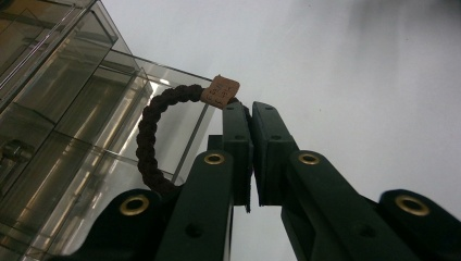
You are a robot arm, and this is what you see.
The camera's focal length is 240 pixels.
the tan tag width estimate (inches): 0.4
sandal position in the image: Sandal not found
